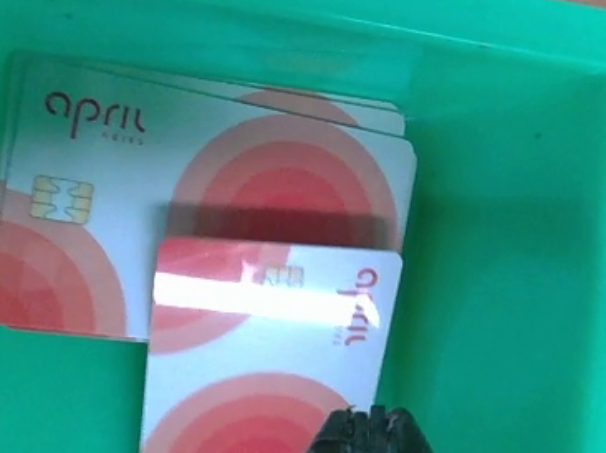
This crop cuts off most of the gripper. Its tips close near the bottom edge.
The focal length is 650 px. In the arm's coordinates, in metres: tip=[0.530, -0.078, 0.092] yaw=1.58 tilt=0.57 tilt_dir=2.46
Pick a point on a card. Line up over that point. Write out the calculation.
Card: pixel (269, 334)
Where the gripper would land: (279, 358)
Offset right in the picture ≈ -0.002 m
Offset up in the picture ≈ 0.005 m
Picture right, in the arm's axes = (cos(yaw), sin(yaw)) = (cos(1.58), sin(1.58)) = (-0.009, 1.000)
Picture up, in the arm's axes = (-sin(yaw), cos(yaw)) = (-1.000, -0.009)
Move = offset right * picture right + offset up * picture up = -0.002 * (-0.009, 1.000) + 0.005 * (-1.000, -0.009) = (-0.005, -0.002) m
Target = tip + move = (0.530, -0.078) + (-0.005, -0.002) = (0.525, -0.080) m
Distance to move = sqrt((-0.005)^2 + (-0.002)^2) = 0.005 m
Lined up already (within 0.02 m)? 0.005 < 0.02, so yes
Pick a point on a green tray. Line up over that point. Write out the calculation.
Green tray: pixel (563, 124)
Where the gripper would land: (279, 358)
Offset right in the picture ≈ 0.041 m
Offset up in the picture ≈ 0.050 m
Picture right, in the arm's axes = (cos(yaw), sin(yaw)) = (cos(1.58), sin(1.58)) = (-0.009, 1.000)
Picture up, in the arm's axes = (-sin(yaw), cos(yaw)) = (-1.000, -0.009)
Move = offset right * picture right + offset up * picture up = 0.041 * (-0.009, 1.000) + 0.050 * (-1.000, -0.009) = (-0.050, 0.041) m
Target = tip + move = (0.530, -0.078) + (-0.050, 0.041) = (0.480, -0.037) m
Distance to move = sqrt((-0.050)^2 + 0.041^2) = 0.065 m
Lined up already (within 0.02 m)? 0.065 >= 0.02, so no
